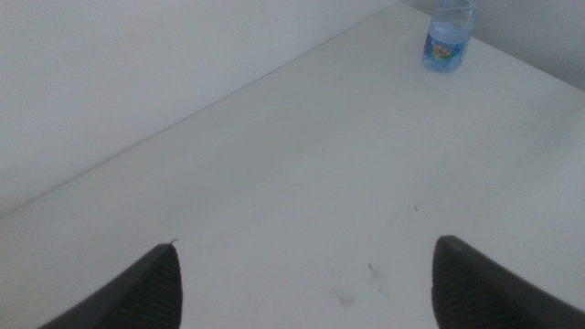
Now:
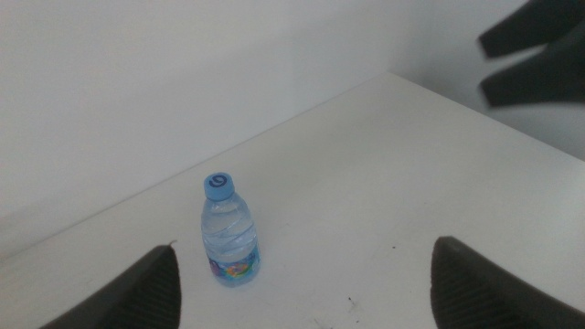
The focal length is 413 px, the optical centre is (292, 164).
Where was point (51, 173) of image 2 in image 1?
[29, 131]
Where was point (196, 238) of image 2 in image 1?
[198, 200]
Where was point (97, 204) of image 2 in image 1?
[84, 162]
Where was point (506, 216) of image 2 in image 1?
[536, 172]
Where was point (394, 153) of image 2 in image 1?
[412, 100]
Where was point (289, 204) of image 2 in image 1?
[298, 160]
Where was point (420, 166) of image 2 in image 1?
[442, 116]
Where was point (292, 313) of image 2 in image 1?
[310, 282]
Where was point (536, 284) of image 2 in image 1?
[568, 248]
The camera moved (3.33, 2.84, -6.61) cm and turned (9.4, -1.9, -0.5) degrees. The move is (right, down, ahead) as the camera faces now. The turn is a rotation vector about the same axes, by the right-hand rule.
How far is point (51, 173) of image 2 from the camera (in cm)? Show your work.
In image 1: (29, 131)
Lens distortion: small
Corrected for the turn = (29, 131) rotated by (-9.4, 1.9, 0.5) degrees = (48, 197)
Shift in y = 197 − 173 = 24 px
Pixels from centre = 197 − 164 = 33 px
Depth = (focal length × move down − pixels from centre × move ahead) / shift = (413 × 2.84 − 33 × (-6.61)) / 24 = (1172.92 − (-218.13)) / 24 = 1391.05 / 24 = 58.0 cm
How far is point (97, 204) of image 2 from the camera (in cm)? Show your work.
In image 1: (84, 162)
Lens distortion: small
Corrected for the turn = (84, 162) rotated by (-9.4, 1.9, 0.5) degrees = (98, 228)
Shift in y = 228 − 204 = 24 px
Pixels from centre = 228 − 164 = 64 px
Depth = (focal length × move down − pixels from centre × move ahead) / shift = (413 × 2.84 − 64 × (-6.61)) / 24 = (1172.92 − (-423.04)) / 24 = 1595.96 / 24 = 66.5 cm
